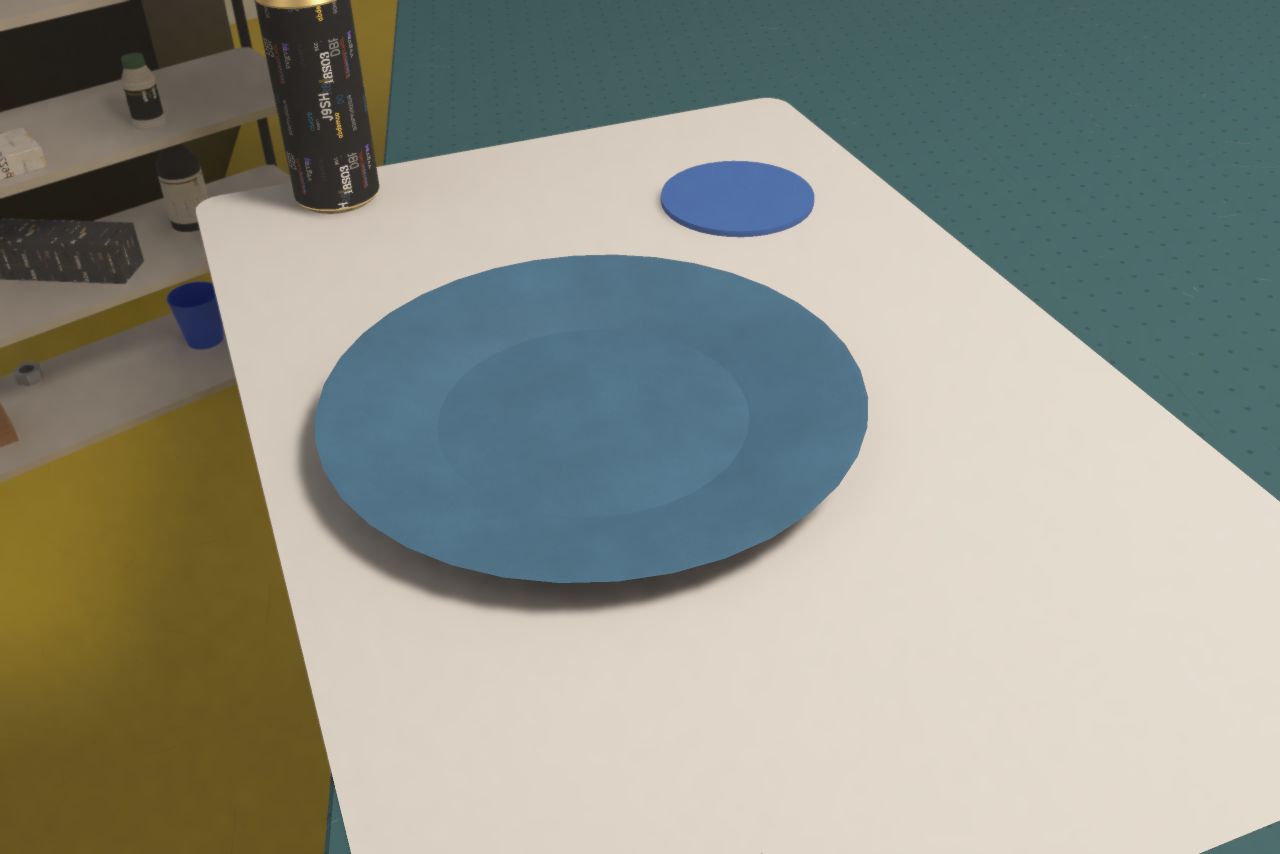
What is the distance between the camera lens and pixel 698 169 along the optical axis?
0.81 m

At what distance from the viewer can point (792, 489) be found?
542 millimetres

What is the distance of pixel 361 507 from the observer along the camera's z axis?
1.747 ft

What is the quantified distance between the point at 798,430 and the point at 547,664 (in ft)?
0.56

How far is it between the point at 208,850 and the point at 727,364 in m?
1.04

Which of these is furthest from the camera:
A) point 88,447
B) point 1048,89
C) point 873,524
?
point 88,447

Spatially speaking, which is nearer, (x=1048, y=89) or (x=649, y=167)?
(x=649, y=167)

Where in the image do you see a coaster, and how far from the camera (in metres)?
(737,198), 0.780 metres

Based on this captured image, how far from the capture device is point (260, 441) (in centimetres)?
60.0

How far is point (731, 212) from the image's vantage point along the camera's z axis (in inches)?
30.15

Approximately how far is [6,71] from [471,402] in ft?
6.59

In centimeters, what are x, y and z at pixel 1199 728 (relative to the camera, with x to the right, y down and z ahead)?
(20.2, 10.9, 45.5)

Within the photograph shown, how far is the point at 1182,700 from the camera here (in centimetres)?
46.5

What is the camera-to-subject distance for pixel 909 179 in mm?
806

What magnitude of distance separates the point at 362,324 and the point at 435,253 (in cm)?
8.2

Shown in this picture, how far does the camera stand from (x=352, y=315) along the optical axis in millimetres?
688

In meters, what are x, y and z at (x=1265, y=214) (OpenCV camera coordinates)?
(0.377, -0.128, 0.761)

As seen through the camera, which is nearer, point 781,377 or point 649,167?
point 781,377
